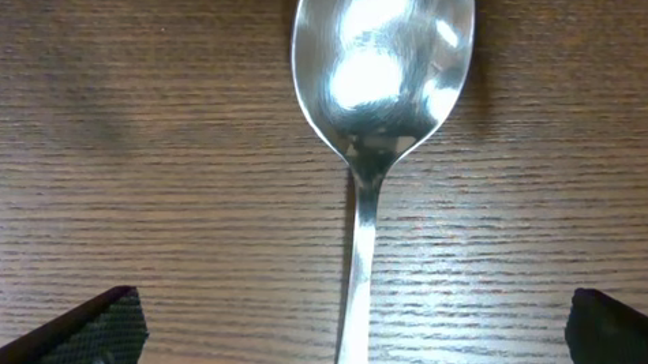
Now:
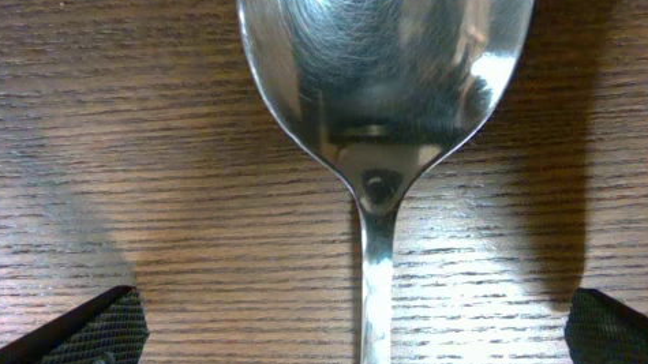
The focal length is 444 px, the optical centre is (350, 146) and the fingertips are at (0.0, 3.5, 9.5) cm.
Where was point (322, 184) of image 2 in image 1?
[329, 164]
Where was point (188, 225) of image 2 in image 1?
[228, 192]
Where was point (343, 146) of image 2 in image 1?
[347, 133]
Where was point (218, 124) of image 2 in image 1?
[260, 117]
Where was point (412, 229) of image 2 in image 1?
[390, 200]
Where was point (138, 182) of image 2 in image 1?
[195, 156]
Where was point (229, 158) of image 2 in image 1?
[264, 142]
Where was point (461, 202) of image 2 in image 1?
[425, 181]
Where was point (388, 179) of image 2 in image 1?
[376, 159]
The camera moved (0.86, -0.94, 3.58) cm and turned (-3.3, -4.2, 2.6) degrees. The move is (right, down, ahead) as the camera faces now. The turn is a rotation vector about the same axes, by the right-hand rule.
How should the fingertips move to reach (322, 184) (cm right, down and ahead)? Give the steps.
Same point in image 1: (329, 164)
Lens distortion: small
Without the rotation = (329, 164) rotated by (3.3, 4.2, -2.6) degrees = (362, 139)
Shift in y = 139 − 184 = -45 px
Pixels from centre = 139 − 146 = -7 px
Depth = (focal length × move down − pixels from centre × move ahead) ÷ shift = (444 × (-0.94) − (-7) × 3.58) ÷ (-45) = (-417.36 − (-25.06)) ÷ (-45) = -392.3 ÷ (-45) = 8.7 cm
Right of the camera = (x − centre x) × depth ÷ focal length = (322 − 350) × 8.7 ÷ 444 = -0.5 cm
Down from the camera = (y − centre y) × depth ÷ focal length = (184 − 146) × 8.7 ÷ 444 = 0.7 cm
Offset = (right, down, depth) − fingertips = (-0.5, 0.7, 8.7) − (0.0, 3.5, 9.5) = (-0.5, -2.8, -0.8) cm
Between the fingers? no
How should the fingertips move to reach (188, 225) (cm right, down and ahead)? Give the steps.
Same point in image 1: (228, 192)
Lens distortion: small
Without the rotation = (228, 192) rotated by (3.3, 4.2, -2.6) degrees = (264, 170)
Shift in x = 264 − 188 = 76 px
Pixels from centre = 264 − 350 = -86 px
Depth = (focal length × move right − pixels from centre × move ahead) ÷ shift = (444 × 0.86 − (-86) × 3.58) ÷ 76 = (381.84 − (-307.88)) ÷ 76 = 689.72 ÷ 76 = 9.1 cm
Right of the camera = (x − centre x) × depth ÷ focal length = (188 − 350) × 9.1 ÷ 444 = -3.3 cm
Down from the camera = (y − centre y) × depth ÷ focal length = (225 − 146) × 9.1 ÷ 444 = 1.6 cm
Offset = (right, down, depth) − fingertips = (-3.3, 1.6, 9.1) − (0.0, 3.5, 9.5) = (-3.3, -1.9, -0.4) cm
Between the fingers? no
